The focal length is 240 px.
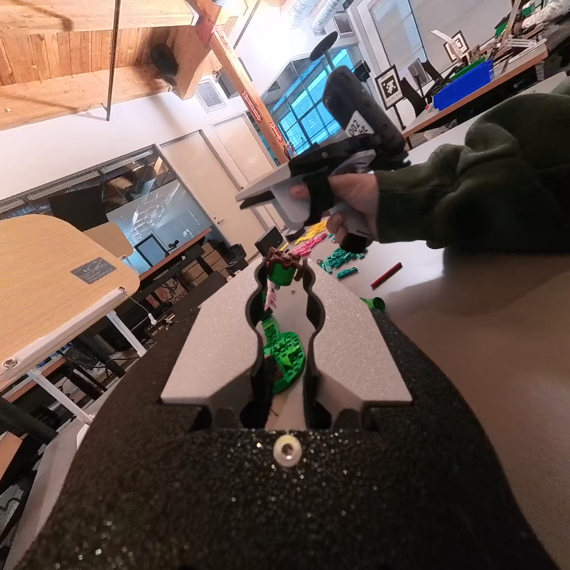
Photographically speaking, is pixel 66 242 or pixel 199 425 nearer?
pixel 199 425

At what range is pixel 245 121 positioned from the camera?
16.388 ft

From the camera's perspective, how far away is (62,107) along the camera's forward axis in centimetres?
307.8

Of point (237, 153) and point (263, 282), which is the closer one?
point (263, 282)

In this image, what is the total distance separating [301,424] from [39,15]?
3799mm

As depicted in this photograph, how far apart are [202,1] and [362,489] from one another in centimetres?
471.3

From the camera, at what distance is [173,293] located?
3888mm

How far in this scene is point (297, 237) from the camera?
2.406 feet

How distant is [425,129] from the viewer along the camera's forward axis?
1.749 meters

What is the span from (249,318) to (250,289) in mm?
18

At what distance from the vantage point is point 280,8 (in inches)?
158.57

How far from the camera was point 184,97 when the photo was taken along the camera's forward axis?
160.00 inches

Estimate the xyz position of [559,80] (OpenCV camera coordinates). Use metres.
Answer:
(0.610, -0.454, 0.531)

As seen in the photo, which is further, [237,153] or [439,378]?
[237,153]

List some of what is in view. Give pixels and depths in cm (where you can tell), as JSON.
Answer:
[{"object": "dark red rod", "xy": [385, 275], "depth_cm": 28.8}, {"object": "green cone", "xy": [374, 302]}]

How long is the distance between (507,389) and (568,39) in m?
3.423

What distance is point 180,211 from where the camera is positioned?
4.065 metres

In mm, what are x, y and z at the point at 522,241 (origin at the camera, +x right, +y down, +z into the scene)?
(210, -39, 212)
